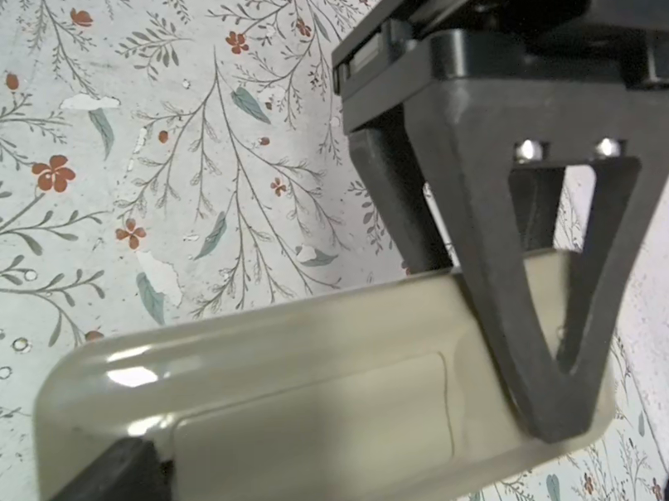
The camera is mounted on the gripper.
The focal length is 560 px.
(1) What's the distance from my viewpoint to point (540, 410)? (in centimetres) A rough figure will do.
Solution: It's 12 cm away.
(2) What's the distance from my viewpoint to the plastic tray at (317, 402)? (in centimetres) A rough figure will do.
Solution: It's 12 cm away.
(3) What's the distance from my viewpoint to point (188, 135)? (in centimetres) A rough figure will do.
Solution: It's 36 cm away.
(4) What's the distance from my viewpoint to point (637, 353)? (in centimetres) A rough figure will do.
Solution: It's 64 cm away.
